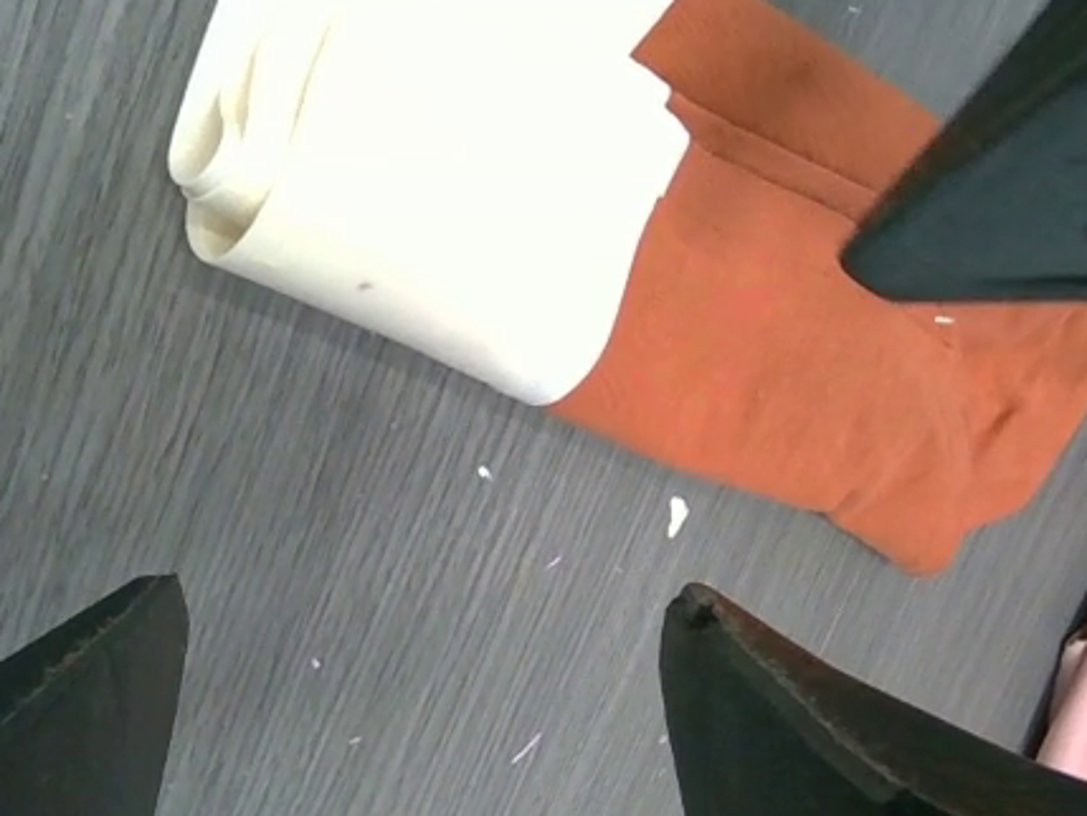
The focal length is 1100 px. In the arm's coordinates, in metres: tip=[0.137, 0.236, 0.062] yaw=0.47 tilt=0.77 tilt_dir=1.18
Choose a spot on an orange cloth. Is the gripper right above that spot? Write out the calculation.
Orange cloth: at (847, 401)
Going straight down, the gripper lands at: (242, 477)
Error right in the image: about 0.139 m
Error up in the image: about -0.009 m, after correcting for the viewing angle (in raw pixels, the point is above the landing spot)
Image right, in the arm's axes = (cos(yaw), sin(yaw)) = (cos(0.47), sin(0.47)) = (0.892, 0.453)
Image up, in the arm's axes = (-sin(yaw), cos(yaw)) = (-0.453, 0.892)
Move = error right * image right + error up * image up = 0.139 * (0.892, 0.453) + (-0.009) * (-0.453, 0.892) = (0.128, 0.055) m
Target = tip + move = (0.137, 0.236) + (0.128, 0.055) = (0.265, 0.291) m
Distance to move = sqrt(0.128^2 + 0.055^2) = 0.139 m
Lined up (within 0.02 m)? 0.139 >= 0.02, so no
